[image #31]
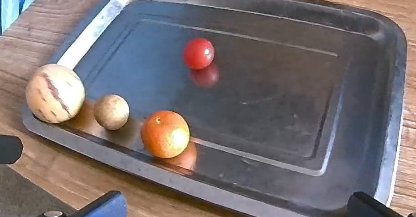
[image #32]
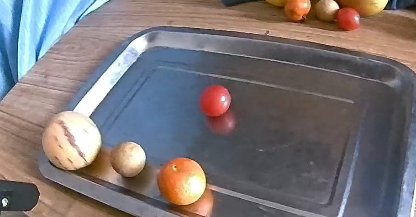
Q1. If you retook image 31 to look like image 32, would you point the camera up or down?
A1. up

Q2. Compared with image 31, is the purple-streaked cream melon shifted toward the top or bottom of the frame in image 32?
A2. bottom

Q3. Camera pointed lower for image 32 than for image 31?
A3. no

